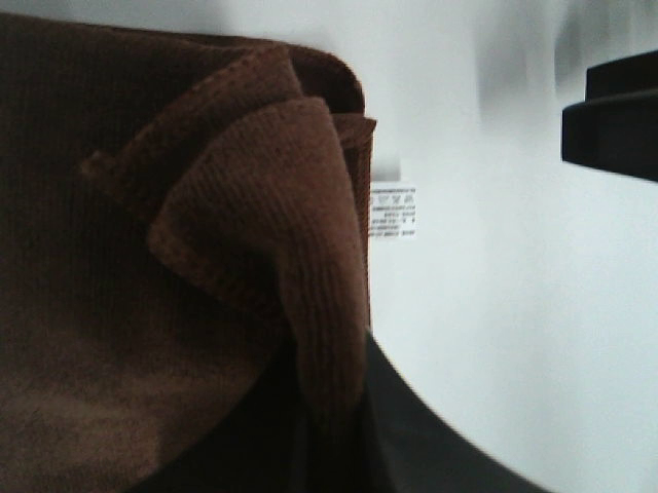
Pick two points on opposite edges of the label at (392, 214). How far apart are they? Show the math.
True size ≈ 2.6 cm
Edges: (392, 182), (392, 238)
Apparent size = 238 − 182 = 56 px
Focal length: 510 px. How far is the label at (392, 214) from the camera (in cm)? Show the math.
Distance = focal length × true size / apparent size = 510 × 2.6 / 56 = 23.7 cm
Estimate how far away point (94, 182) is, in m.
0.151
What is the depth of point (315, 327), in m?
0.095
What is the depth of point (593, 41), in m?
0.274
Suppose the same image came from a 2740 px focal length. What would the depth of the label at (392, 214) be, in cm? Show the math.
Distance = focal length × true size / apparent size = 2740 × 2.6 / 56 = 127.2 cm
